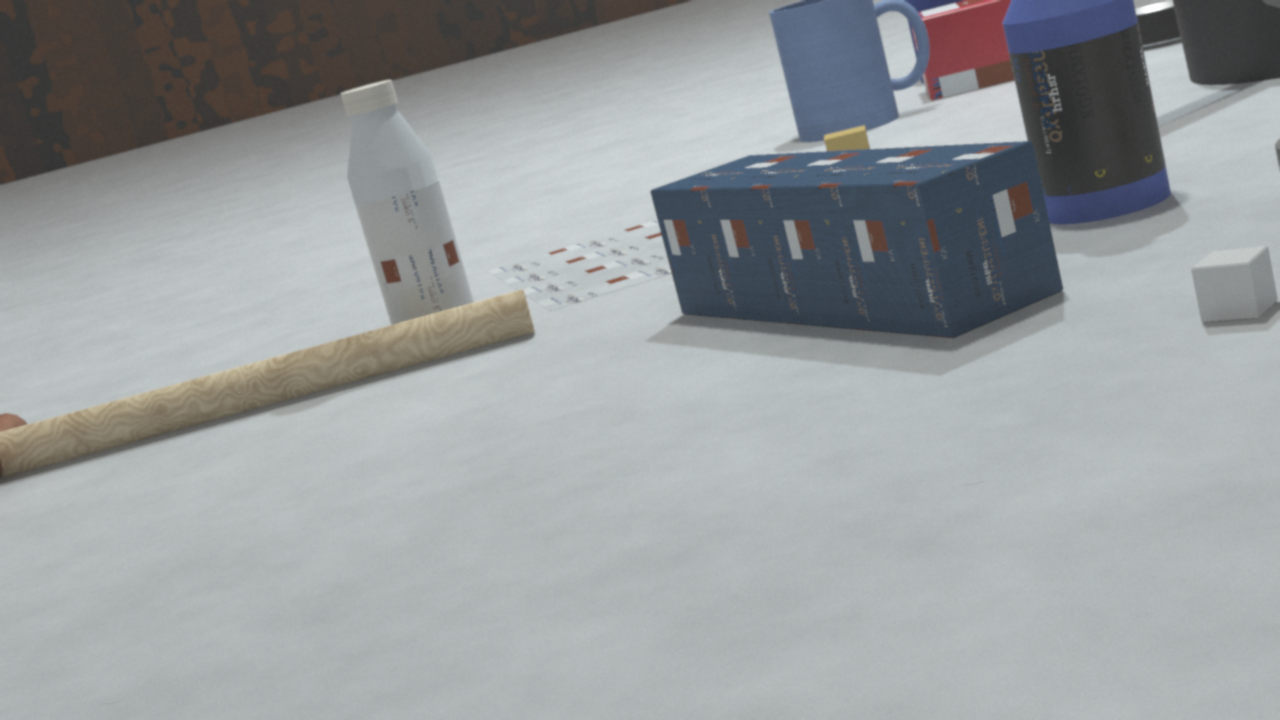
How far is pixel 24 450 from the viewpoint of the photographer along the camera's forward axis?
100.5 centimetres

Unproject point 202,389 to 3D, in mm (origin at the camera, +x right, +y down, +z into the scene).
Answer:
(-241, 16, 1009)

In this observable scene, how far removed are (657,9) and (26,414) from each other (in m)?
3.32

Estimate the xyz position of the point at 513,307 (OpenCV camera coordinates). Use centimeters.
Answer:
(-7.0, -2.9, 101.3)

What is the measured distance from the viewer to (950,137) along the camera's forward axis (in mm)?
1320

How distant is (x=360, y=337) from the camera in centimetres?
101.5

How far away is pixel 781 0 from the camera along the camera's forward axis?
3.46 m

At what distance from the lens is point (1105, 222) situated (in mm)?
924

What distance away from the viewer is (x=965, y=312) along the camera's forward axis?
78.5 centimetres

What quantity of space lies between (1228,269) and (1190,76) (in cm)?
62.7

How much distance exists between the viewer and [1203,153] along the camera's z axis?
1028 millimetres

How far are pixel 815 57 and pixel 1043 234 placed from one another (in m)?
0.68

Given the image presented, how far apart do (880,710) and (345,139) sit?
2.53 m

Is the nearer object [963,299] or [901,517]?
[901,517]

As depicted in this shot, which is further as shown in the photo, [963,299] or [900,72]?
[900,72]

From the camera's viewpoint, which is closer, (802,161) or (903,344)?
(903,344)

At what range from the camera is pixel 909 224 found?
0.78 m

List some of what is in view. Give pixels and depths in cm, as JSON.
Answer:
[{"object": "cube", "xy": [1234, 284], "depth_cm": 69.7}, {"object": "bottle", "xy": [402, 209], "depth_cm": 103.7}]
